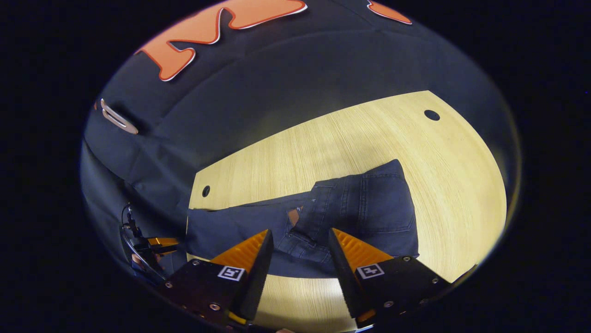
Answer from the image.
Depth to the dark jeans at pixel column 364, row 208, please.
=> 230 mm
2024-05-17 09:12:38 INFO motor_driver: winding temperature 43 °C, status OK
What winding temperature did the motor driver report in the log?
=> 43 °C
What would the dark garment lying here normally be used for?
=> Wearing on the legs
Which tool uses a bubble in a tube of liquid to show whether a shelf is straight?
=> A spirit level
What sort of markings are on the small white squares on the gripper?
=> They have black-and-white blocky patterns, like printed square marker tags.
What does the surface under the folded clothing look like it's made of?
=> It looks like light-coloured wood or a wood-effect laminate.
